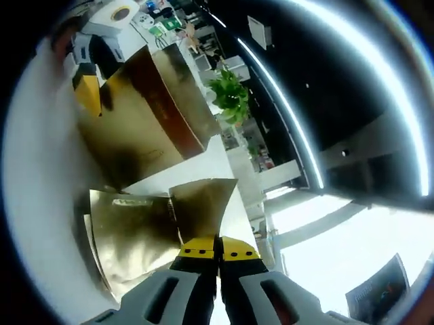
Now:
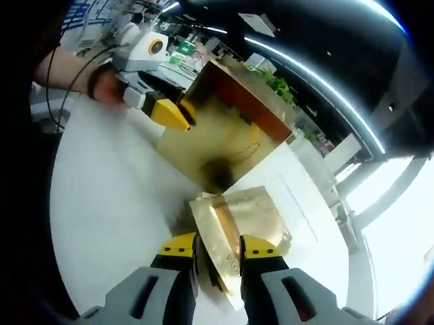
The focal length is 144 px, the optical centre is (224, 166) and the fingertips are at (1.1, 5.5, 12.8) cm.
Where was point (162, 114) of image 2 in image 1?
[83, 92]
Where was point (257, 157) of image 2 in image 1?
[164, 163]
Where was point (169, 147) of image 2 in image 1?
[87, 126]
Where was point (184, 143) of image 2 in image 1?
[99, 126]
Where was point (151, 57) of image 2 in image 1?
[111, 23]
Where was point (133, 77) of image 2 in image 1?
[82, 41]
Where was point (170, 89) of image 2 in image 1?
[113, 61]
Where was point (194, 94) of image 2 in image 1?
[119, 78]
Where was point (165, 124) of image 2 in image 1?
[84, 103]
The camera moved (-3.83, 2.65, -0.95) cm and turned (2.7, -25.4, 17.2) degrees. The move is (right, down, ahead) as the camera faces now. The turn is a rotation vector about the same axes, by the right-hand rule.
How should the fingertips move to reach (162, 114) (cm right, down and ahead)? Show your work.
Same point in image 1: (83, 92)
Lens distortion: too large to triangulate
Depth ≈ 14.3 cm
Right of the camera ≈ -7.0 cm
Down from the camera ≈ -5.8 cm
From the fingertips = (right, down, depth) - fingertips = (-7.0, -5.8, 14.3) - (1.1, 5.5, 12.8) = (-8.1, -11.3, 1.5) cm
Would closing now pinch that exact spot? no
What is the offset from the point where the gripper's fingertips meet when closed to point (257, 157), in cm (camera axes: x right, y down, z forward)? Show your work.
Same point in image 1: (164, 163)
Lens distortion: too large to triangulate
Depth ≈ 17.0 cm
Right of the camera = (x - centre x) × depth / focal length = (257 - 224) × 17.0 / 144 = 3.9 cm
Down from the camera = (y - centre y) × depth / focal length = (157 - 166) × 17.0 / 144 = -1.1 cm
From the fingertips = (right, down, depth) - fingertips = (3.9, -1.1, 17.0) - (1.1, 5.5, 12.8) = (2.8, -6.6, 4.2) cm
Would closing now pinch that exact spot? no
